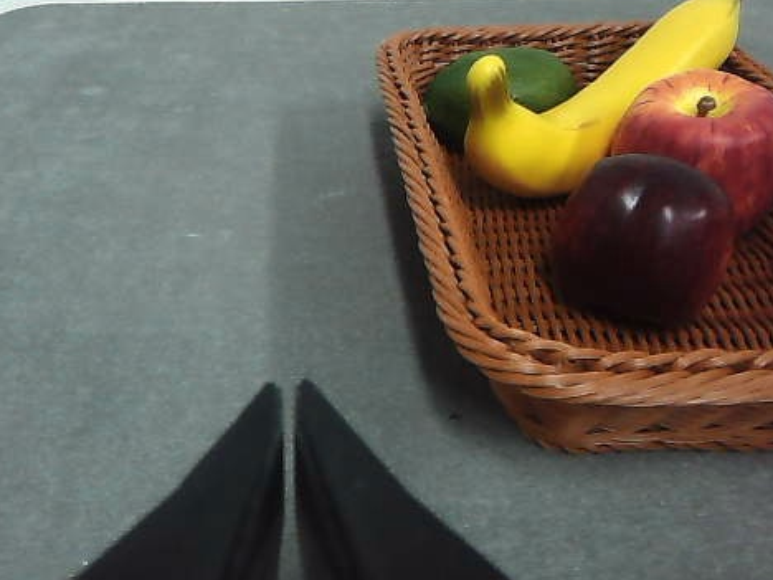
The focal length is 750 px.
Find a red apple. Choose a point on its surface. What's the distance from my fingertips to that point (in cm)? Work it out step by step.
Where the fingertips would meet: at (295, 404), depth ≈ 12.3 cm
Red apple: at (646, 230), depth ≈ 26.5 cm
Forward = object depth - fingertip depth = 26.5 - 12.3 = 14.2 cm
Right of the fingertips ≈ 12.5 cm
Down from the fingertips ≈ -2.7 cm
Straight-line distance = sqrt(forward^2 + right^2 + down^2) = sqrt(14.2^2 + 12.5^2 + (-2.7)^2) = 19.1 cm
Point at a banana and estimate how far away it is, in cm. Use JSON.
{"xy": [535, 156], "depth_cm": 33.8}
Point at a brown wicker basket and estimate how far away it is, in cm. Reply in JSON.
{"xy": [587, 380], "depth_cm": 20.7}
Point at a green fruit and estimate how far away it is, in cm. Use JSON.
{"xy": [539, 78], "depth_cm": 39.5}
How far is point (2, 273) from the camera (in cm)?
35.2
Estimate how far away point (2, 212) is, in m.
0.398
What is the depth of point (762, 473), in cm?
25.2
